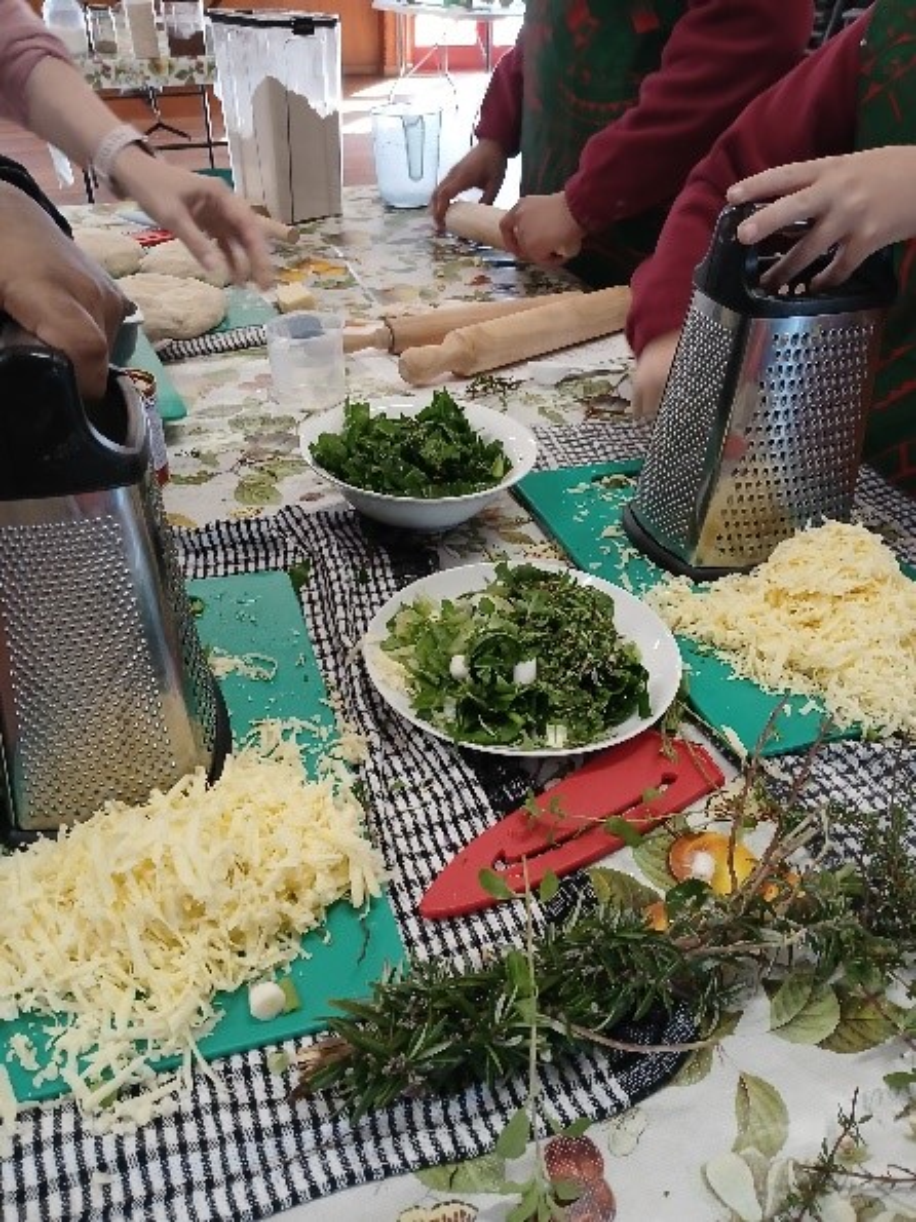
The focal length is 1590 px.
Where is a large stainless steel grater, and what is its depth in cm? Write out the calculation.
Location: (756, 409)
Edge pixels: (691, 574), (793, 237)
Size in the image = √((793 - 691)² + (574 - 237)²) = 352 px
Real size ≈ 22.1 cm
Depth = focal length · real size / size in the image = 1590 · 22.1 / 352 = 99.8 cm
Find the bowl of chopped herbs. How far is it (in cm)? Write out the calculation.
Location: (522, 660)
Edge pixels: (362, 643), (678, 672)
Size in the image = √((678 - 362)² + (672 - 643)²) = 317 px
Real size ≈ 17.9 cm
Depth = focal length · real size / size in the image = 1590 · 17.9 / 317 = 89.8 cm
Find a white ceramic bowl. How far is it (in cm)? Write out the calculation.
Location: (481, 578)
Edge pixels: (366, 631), (678, 668)
Size in the image = √((678 - 366)² + (668 - 631)²) = 314 px
Real size ≈ 18.6 cm
Depth = focal length · real size / size in the image = 1590 · 18.6 / 314 = 94.2 cm
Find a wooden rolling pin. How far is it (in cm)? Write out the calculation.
Location: (518, 335)
Edge pixels: (399, 370), (629, 302)
Size in the image = √((629 - 399)² + (370 - 302)²) = 240 px
Real size ≈ 19.4 cm
Depth = focal length · real size / size in the image = 1590 · 19.4 / 240 = 128.5 cm
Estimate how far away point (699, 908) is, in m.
0.76
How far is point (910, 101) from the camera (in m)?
1.09
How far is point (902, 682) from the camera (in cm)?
90.7
